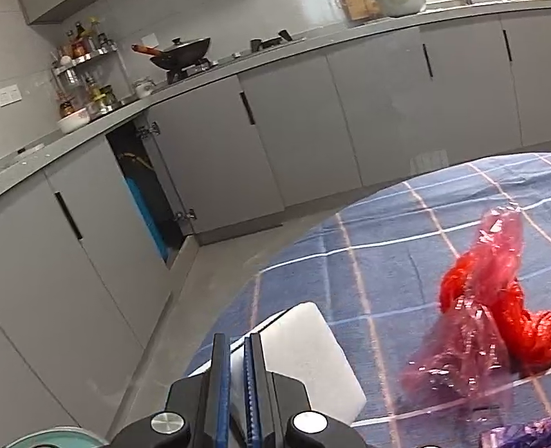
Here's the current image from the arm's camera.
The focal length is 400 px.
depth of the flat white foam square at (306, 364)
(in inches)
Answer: 5.8
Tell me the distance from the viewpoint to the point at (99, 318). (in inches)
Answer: 41.2
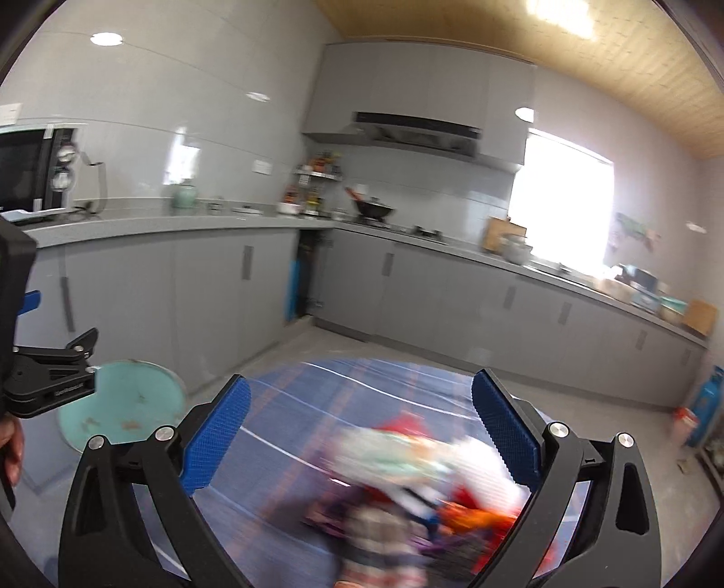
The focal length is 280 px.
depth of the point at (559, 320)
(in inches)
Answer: 60.3
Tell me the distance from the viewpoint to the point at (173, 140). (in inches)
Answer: 41.7
